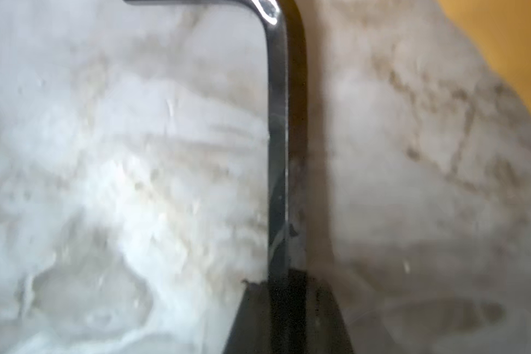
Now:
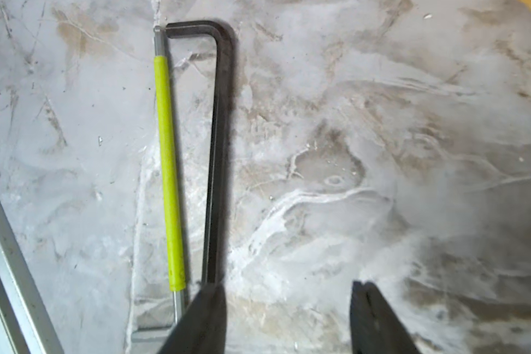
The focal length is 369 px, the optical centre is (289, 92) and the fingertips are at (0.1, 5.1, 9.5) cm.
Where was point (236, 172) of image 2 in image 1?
out of view
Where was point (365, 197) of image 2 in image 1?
[156, 344]
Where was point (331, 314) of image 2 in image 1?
out of view
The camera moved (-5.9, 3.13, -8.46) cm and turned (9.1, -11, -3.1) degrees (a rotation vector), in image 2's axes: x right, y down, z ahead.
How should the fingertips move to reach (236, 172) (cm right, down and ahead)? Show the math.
In image 1: out of view, so can't triangulate
Depth by eye ≈ 20.0 cm
Right of the camera ≈ -2.9 cm
Down from the camera ≈ 4.1 cm
From the fingertips = (right, down, depth) - fingertips = (-2.9, 4.1, 20.0) - (0.1, 5.1, 9.5) = (-3.0, -1.0, 10.5) cm
Would closing now pinch that exact spot? no
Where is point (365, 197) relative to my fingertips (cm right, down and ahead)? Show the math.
In image 1: (156, 344)
Lens distortion: small
Without the rotation = (156, 344) rotated by (-9.1, 11, 3.1) degrees = (204, 416)
Parallax in y = 416 - 197 = 219 px
Pixels from centre = 416 - 92 = 324 px
Depth = (focal length * move down - pixels from centre * move ahead) / parallax = (369 * 3.13 - 324 * (-8.46)) / 219 = (1154.97 - (-2741.04)) / 219 = 3896.01 / 219 = 17.8 cm
Right of the camera ≈ 3.7 cm
Down from the camera ≈ 4.7 cm
From the fingertips = (right, down, depth) - fingertips = (3.7, 4.7, 17.8) - (0.1, 5.1, 9.5) = (3.6, -0.4, 8.3) cm
Would closing now pinch that exact spot? no
